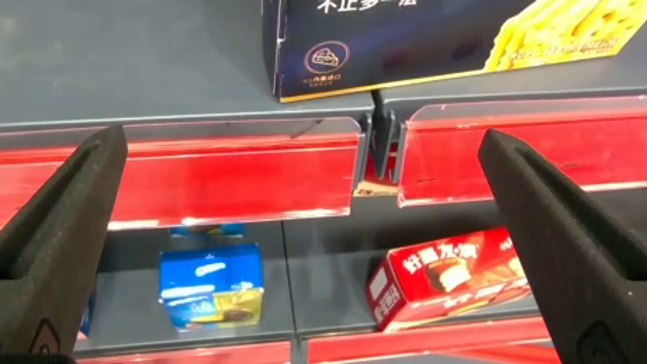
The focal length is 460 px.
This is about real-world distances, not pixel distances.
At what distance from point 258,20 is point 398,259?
0.33 metres

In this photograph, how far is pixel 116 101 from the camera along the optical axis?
176 mm

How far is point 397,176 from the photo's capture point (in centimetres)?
20.8

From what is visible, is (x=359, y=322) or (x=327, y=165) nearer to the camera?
(x=327, y=165)

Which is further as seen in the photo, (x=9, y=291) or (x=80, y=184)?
(x=80, y=184)

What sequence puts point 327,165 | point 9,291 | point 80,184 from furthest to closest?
point 327,165, point 80,184, point 9,291

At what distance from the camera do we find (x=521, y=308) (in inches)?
22.87

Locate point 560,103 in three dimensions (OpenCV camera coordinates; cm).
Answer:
(10.2, -3.4, 20.7)

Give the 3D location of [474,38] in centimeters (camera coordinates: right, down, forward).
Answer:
(6.0, -5.7, 18.6)

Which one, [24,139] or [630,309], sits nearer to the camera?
[630,309]

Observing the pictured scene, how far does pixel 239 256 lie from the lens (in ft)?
1.43

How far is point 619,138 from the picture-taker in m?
0.22

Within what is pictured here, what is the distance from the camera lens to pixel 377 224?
0.61 meters

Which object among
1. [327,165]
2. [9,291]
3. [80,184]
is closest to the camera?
[9,291]

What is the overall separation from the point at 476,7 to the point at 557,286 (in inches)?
4.45

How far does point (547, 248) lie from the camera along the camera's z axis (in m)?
0.10

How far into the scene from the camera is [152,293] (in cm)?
52.4

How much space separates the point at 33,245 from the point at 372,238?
538 millimetres

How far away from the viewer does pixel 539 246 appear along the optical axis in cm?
10.4

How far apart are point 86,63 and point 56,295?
0.14 metres

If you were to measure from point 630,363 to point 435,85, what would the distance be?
5.59 inches

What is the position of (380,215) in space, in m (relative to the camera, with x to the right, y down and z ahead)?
(0.073, 0.043, 0.617)

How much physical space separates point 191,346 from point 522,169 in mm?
481
